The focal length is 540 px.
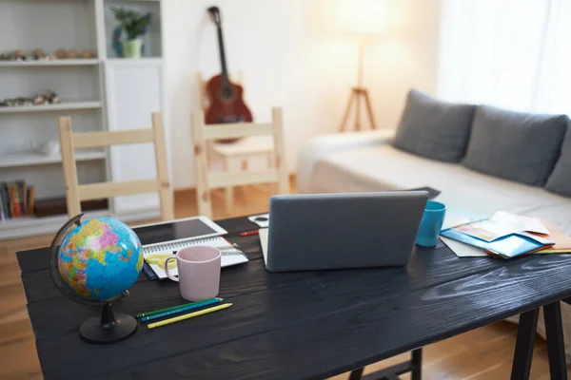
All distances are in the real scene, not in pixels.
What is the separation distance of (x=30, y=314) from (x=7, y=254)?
208 cm

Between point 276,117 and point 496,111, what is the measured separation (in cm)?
149

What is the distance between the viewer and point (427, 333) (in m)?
0.97

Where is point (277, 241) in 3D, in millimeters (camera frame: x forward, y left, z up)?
(1154, 17, -110)

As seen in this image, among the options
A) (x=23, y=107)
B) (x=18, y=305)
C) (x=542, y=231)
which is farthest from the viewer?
(x=23, y=107)

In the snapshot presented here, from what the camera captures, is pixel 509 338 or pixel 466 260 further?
pixel 509 338

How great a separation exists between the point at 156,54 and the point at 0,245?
4.75 feet

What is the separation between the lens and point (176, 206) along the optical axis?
3.61 metres

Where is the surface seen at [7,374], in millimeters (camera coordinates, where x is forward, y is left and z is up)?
(1880, 962, -640)

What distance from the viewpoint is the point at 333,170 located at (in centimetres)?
313

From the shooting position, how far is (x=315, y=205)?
1115 millimetres

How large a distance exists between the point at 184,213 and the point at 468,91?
198 cm

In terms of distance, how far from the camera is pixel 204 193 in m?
1.81

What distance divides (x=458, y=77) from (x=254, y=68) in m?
1.44

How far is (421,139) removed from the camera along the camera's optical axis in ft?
10.6

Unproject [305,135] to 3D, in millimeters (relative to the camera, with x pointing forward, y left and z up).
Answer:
(4355, -164, 438)

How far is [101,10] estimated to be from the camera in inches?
118

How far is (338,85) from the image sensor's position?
438 centimetres

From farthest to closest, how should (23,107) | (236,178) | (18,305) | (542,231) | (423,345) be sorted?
(23,107), (18,305), (236,178), (542,231), (423,345)

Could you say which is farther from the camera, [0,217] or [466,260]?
[0,217]

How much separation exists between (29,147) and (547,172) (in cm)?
289

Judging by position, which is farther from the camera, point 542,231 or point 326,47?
point 326,47

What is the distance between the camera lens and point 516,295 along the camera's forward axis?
3.67 feet
